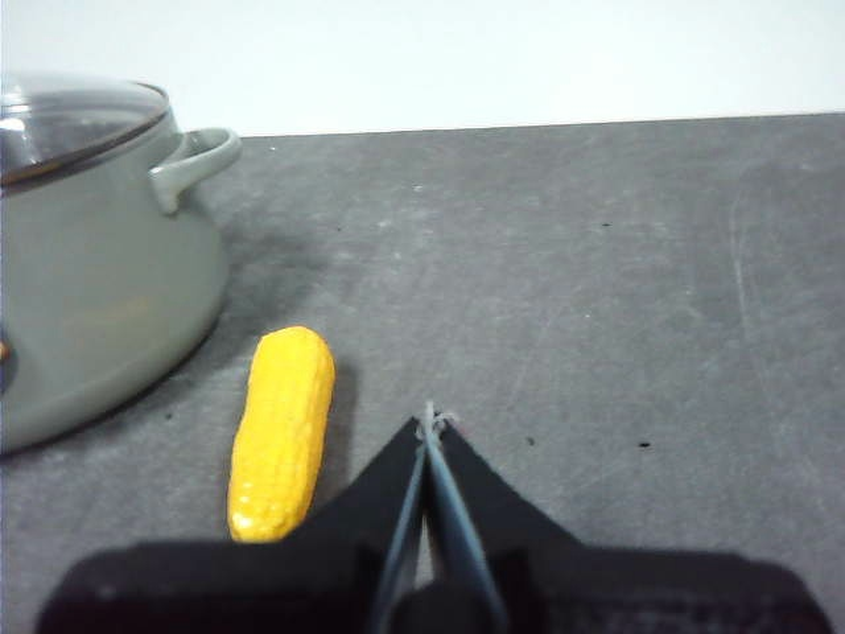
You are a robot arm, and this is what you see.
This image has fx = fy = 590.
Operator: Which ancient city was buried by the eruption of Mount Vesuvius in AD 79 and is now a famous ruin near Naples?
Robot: Pompeii
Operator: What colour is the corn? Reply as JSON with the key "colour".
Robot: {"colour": "yellow"}
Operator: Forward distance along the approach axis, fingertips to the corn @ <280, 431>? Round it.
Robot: About 12 centimeters, forward only.
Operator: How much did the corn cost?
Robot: I can't tell what the corn cost from a photo.
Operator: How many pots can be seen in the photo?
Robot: There is one pot in view.
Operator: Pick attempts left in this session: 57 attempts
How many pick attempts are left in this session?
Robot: 57 attempts
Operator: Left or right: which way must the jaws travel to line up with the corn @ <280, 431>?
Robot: Left, that's it.
